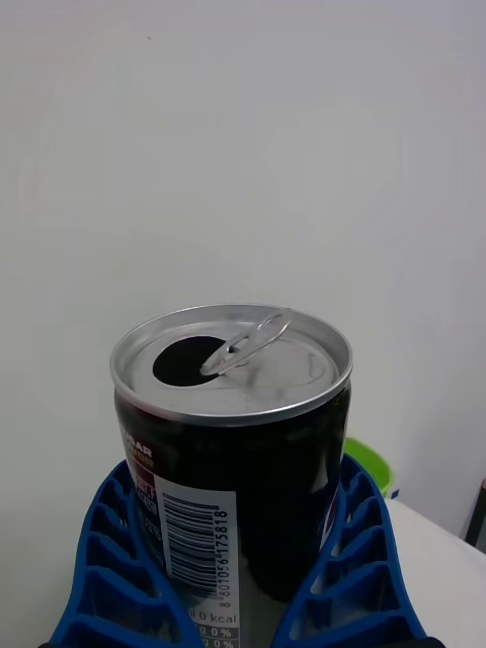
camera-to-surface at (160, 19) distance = 0.296 m
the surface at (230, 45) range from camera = 0.335 m
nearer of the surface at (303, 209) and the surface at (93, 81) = the surface at (93, 81)
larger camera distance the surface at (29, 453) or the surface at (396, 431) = the surface at (396, 431)
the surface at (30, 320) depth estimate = 0.303 m
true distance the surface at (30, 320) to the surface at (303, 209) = 0.299 m
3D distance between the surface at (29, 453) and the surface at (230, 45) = 0.384 m
